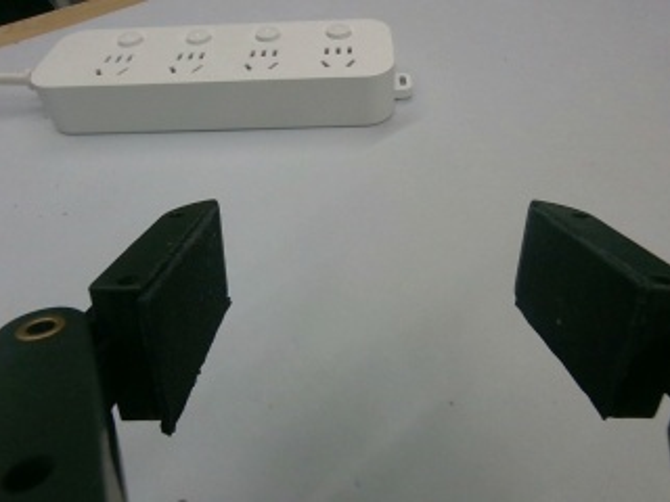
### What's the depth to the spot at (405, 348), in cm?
I'd say 17.1 centimetres.

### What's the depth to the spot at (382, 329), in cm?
I'd say 17.7 centimetres.

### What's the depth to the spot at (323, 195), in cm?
I'd say 22.8 centimetres.

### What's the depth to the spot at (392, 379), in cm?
I'd say 16.4 centimetres.

